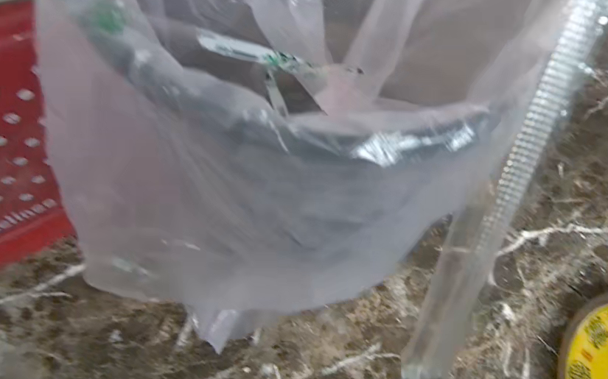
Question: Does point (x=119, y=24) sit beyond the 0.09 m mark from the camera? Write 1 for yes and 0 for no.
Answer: 1

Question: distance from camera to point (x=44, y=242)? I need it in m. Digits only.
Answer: 0.425

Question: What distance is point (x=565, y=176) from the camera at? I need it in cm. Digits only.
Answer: 45.6

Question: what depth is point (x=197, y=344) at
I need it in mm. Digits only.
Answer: 409

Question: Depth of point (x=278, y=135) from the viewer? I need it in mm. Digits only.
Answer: 162

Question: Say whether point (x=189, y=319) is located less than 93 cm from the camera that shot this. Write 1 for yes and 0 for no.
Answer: 1

